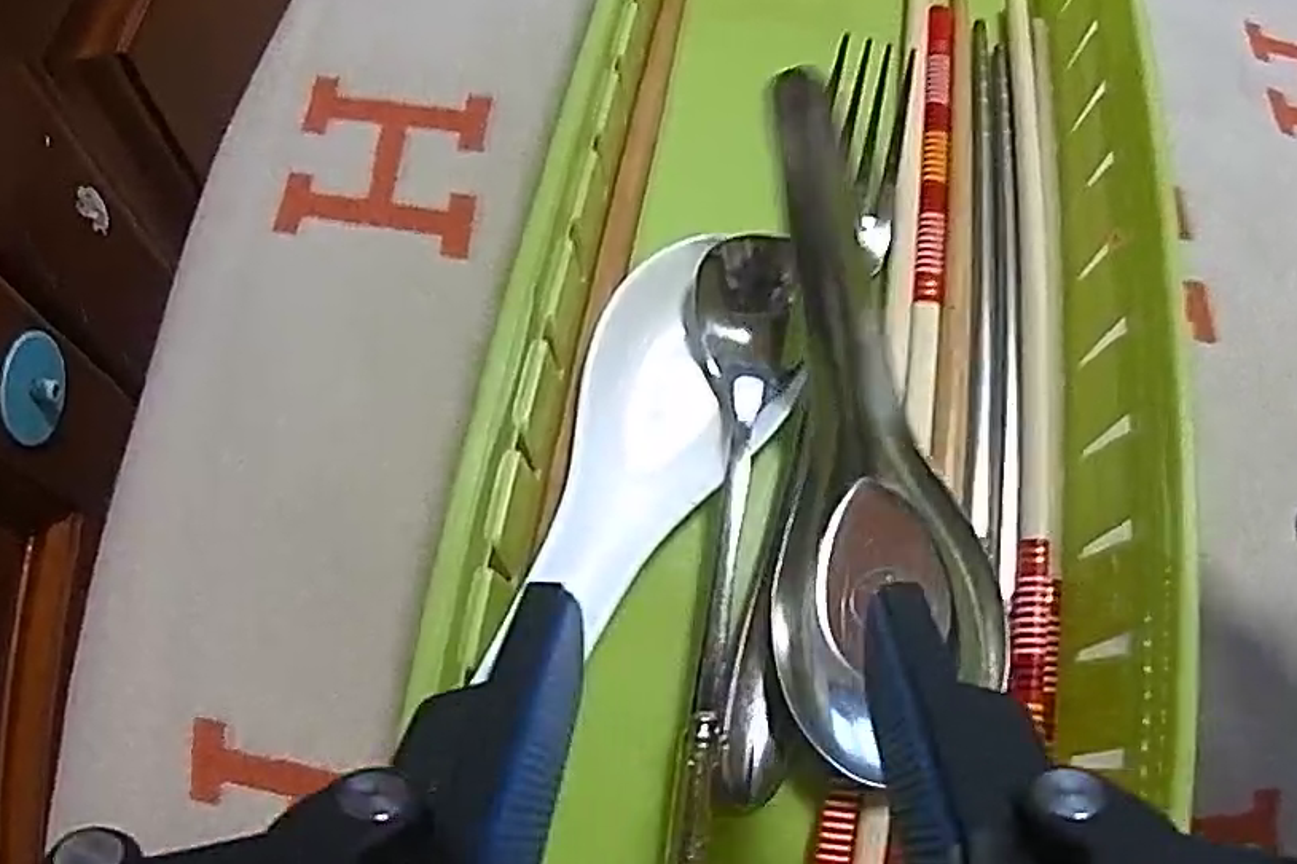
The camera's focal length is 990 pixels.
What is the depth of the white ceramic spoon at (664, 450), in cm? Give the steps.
Real size ~ 2.8 cm
Edges: (576, 427), (724, 467)
Size in pixels = sqrt((724 - 576)**2 + (467 - 427)**2) = 153 px
Distance from the camera = focal length * real size / size in pixels = 990 * 2.8 / 153 = 18.1 cm
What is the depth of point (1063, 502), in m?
0.187
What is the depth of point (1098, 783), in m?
0.077
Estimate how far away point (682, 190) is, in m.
0.215
